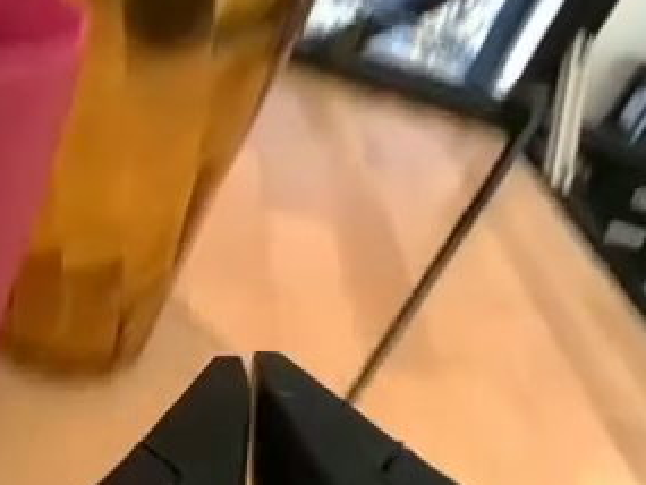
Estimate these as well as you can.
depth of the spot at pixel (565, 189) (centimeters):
73.5
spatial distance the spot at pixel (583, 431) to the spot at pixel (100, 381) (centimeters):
27.1
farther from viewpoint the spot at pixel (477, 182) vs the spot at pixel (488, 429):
spot at pixel (477, 182)
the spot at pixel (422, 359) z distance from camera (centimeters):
40.4
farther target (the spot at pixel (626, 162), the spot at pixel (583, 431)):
spot at pixel (626, 162)
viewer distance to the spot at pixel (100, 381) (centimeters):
24.5
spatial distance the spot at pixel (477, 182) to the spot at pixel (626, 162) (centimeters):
27.3
